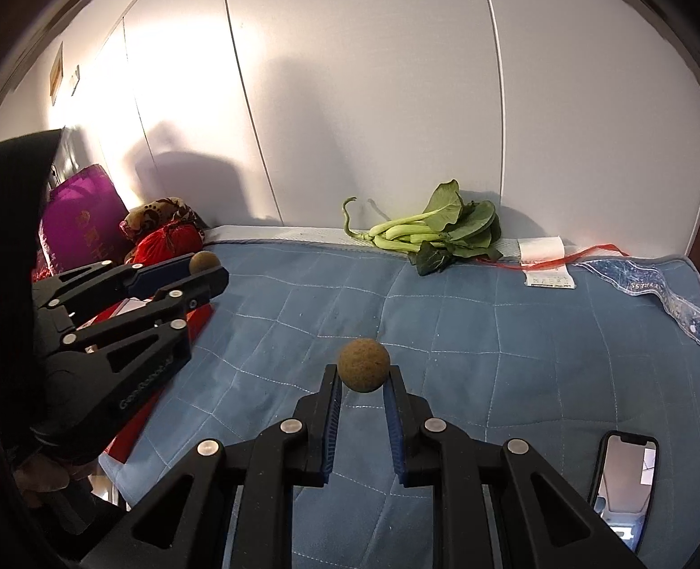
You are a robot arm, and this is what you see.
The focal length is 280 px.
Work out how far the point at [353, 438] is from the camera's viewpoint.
approximately 201 mm

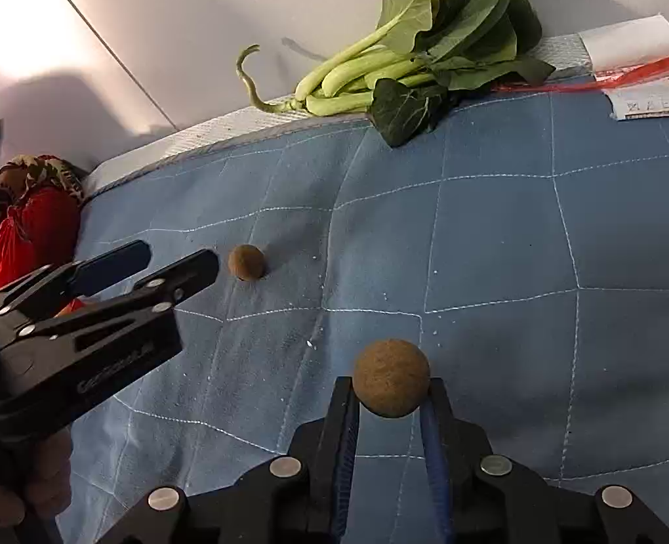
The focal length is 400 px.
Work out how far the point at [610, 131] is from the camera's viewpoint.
approximately 169 mm

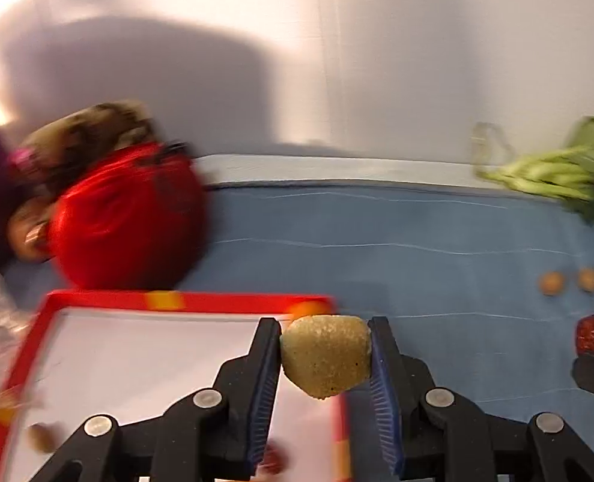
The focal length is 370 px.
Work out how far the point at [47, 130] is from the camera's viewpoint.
approximately 301 mm

